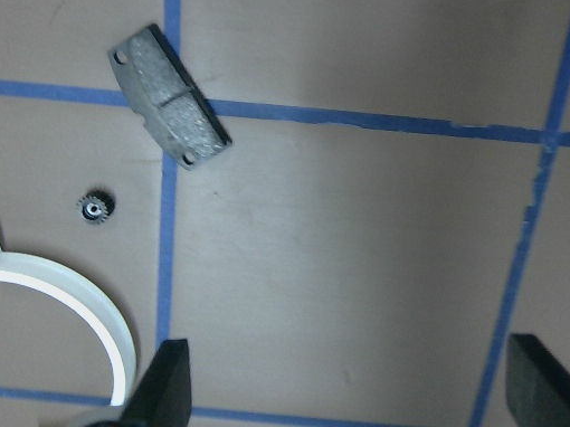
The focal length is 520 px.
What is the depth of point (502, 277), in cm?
35.6
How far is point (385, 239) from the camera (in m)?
0.350
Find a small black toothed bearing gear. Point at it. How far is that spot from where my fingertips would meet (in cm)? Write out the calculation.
Where the fingertips would meet: pixel (344, 346), depth ≈ 16.0 cm
Small black toothed bearing gear: pixel (96, 206), depth ≈ 34.2 cm
Ahead = object depth − fingertip depth = 34.2 − 16.0 = 18.2 cm
Right of the fingertips ≈ -15.0 cm
Down from the fingertips ≈ -2.7 cm
Total distance = √(ahead² + right² + down²) = √(18.2² + (-15.0)² + (-2.7)²) = 23.7 cm
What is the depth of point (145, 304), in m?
0.368
